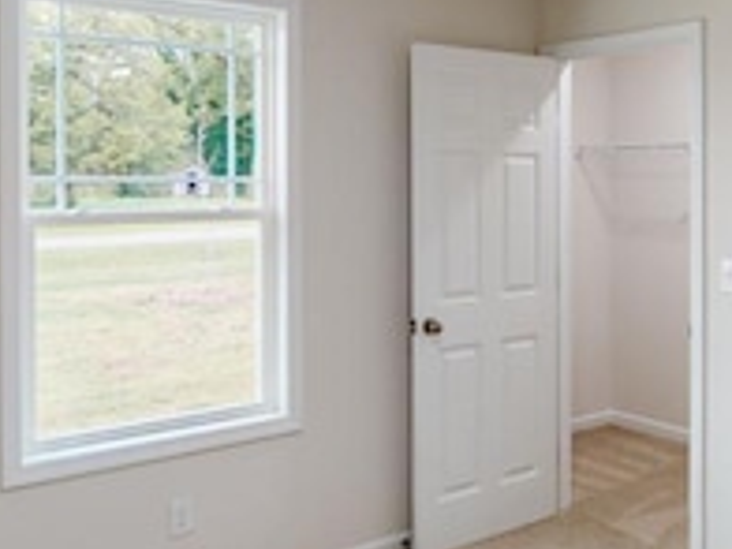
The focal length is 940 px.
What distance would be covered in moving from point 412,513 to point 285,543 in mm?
548

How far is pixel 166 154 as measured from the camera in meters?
3.46

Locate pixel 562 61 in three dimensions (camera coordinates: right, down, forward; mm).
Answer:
(929, -997, 4209)

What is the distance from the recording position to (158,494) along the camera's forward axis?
3454 millimetres

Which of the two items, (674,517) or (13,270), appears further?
(674,517)

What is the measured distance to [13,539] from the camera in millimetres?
3200

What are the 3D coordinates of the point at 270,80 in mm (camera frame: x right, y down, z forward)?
(-343, -757, 3608)

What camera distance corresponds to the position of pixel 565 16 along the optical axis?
13.5 ft

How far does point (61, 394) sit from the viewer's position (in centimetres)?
336

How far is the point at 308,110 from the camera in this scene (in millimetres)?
3628

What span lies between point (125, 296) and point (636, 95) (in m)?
3.44

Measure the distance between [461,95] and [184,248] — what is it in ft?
4.27

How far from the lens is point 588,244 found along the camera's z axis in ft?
18.9

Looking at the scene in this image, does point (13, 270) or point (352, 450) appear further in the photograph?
point (352, 450)

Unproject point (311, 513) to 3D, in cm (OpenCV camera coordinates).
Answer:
(-18, 90, 380)

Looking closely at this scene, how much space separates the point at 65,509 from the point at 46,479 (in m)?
0.13

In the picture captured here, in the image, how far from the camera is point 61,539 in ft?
10.8

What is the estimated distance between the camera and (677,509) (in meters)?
4.36

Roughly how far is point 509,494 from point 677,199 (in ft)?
7.22

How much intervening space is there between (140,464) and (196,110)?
1262 mm
